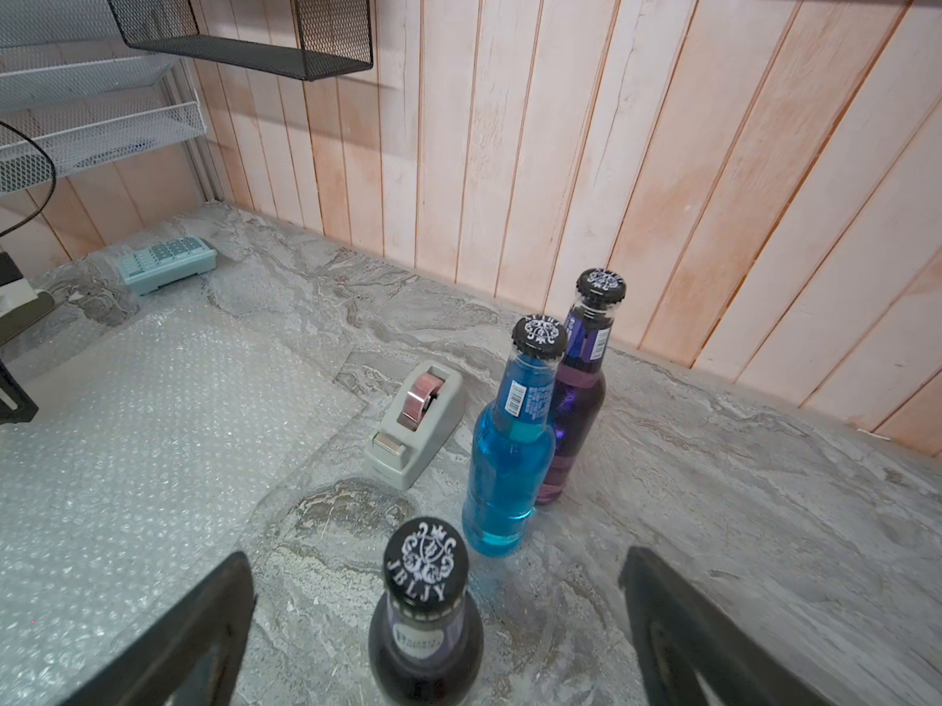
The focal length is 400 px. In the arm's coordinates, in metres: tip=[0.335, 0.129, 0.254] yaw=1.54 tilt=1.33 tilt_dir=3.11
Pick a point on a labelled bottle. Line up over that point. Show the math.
Labelled bottle: pixel (425, 648)
Spot straight below the gripper: (443, 636)
Gap right in the picture ≈ -0.006 m
Gap up in the picture ≈ 0.002 m
Picture right, in the arm's axes = (cos(yaw), sin(yaw)) = (cos(1.54), sin(1.54)) = (0.031, 1.000)
Picture up, in the arm's axes = (-sin(yaw), cos(yaw)) = (-1.000, 0.031)
Move = gap right × picture right + gap up × picture up = -0.006 × (0.031, 1.000) + 0.002 × (-1.000, 0.031) = (-0.002, -0.006) m
Goal = tip + move = (0.335, 0.129) + (-0.002, -0.006) = (0.333, 0.123) m
Distance to move = √((-0.002)² + (-0.006)²) = 0.006 m
Lined up to begin with (within 0.02 m)? 0.006 < 0.02, so yes
